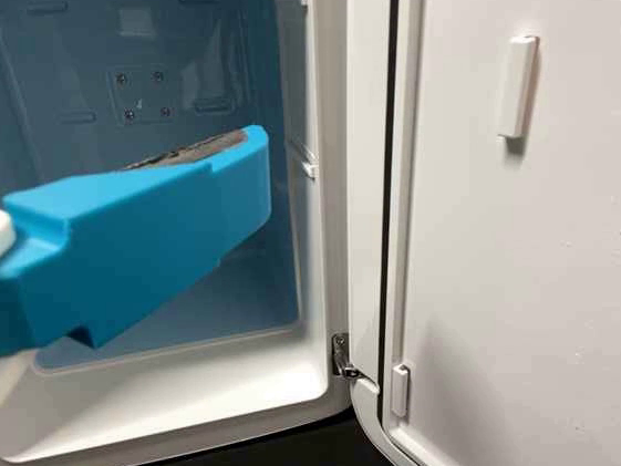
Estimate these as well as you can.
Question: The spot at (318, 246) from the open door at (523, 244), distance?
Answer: 4.9 inches.

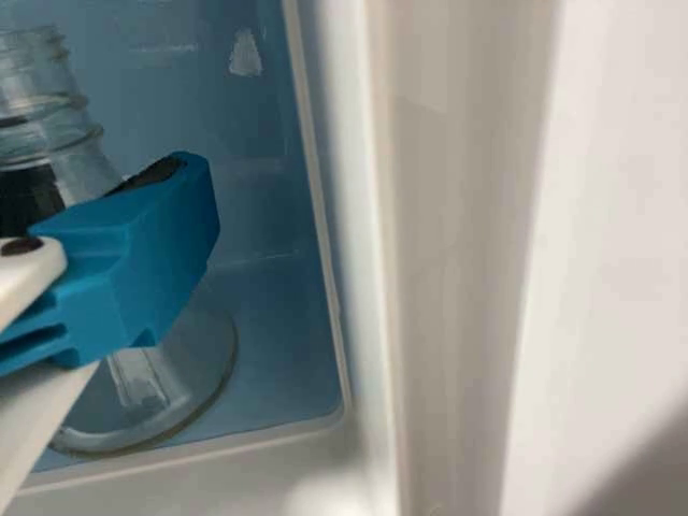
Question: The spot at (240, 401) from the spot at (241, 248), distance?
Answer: 4.2 inches.

